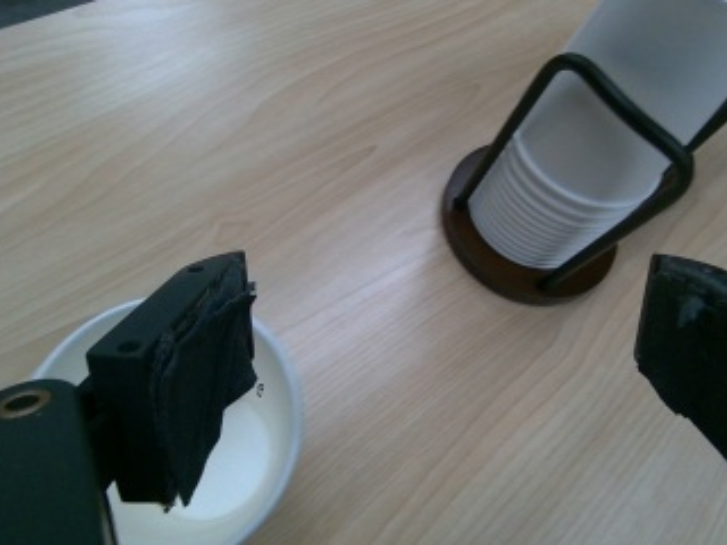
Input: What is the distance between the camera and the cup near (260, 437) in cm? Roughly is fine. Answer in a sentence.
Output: That's 22 cm.
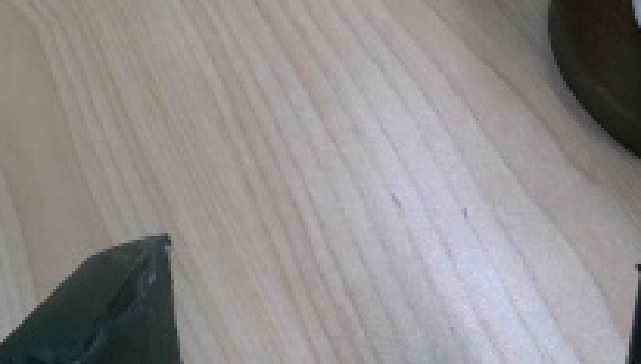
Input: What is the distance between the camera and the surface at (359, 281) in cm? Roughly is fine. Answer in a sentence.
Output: That's 16 cm.
